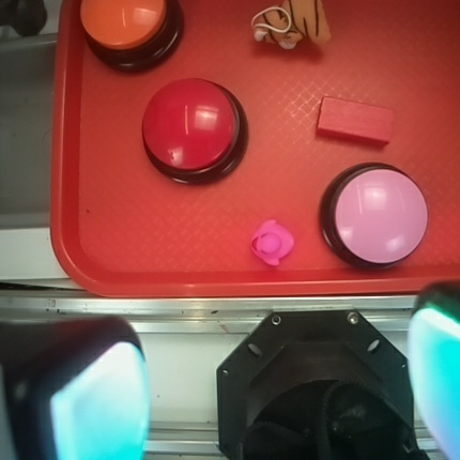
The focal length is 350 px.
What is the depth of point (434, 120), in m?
0.297
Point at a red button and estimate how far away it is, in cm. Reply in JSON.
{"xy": [193, 128], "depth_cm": 26.3}
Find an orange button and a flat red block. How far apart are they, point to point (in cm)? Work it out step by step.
Orange button: at (124, 16), depth ≈ 26.5 cm
Flat red block: at (355, 119), depth ≈ 28.4 cm
Gap across the image ≈ 19.8 cm
Depth gap = 28.4 − 26.5 = 1.9 cm
Total distance = √(gap across the image² + depth gap²) = √(19.8² + 1.9²) = 19.9 cm
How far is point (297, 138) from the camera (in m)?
0.293
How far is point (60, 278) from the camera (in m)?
0.286
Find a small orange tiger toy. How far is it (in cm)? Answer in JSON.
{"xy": [291, 20], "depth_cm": 26.2}
